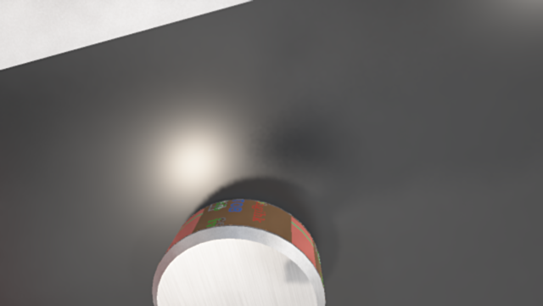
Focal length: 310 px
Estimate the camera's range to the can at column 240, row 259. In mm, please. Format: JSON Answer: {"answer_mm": 141}
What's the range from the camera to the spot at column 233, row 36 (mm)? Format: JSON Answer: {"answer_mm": 145}
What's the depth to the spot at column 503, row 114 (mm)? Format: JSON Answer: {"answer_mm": 149}
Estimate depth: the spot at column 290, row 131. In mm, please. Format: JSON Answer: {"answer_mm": 157}
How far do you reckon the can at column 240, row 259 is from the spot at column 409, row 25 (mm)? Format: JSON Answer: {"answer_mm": 129}
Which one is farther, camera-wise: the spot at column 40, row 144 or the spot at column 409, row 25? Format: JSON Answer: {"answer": "spot at column 40, row 144"}
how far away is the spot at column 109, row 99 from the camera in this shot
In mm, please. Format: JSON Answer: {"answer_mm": 157}
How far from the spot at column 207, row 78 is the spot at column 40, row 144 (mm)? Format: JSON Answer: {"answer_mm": 98}
